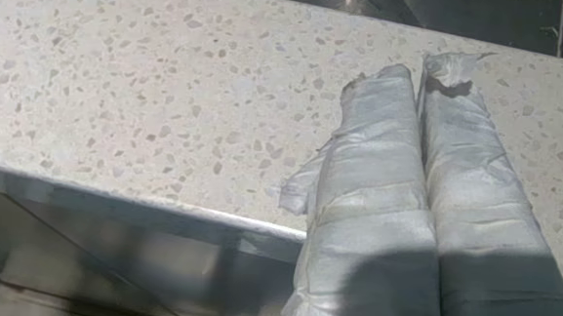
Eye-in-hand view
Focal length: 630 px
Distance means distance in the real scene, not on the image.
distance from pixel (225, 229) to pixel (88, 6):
0.11 m.
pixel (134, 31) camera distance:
0.26 m.
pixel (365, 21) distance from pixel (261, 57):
0.04 m.
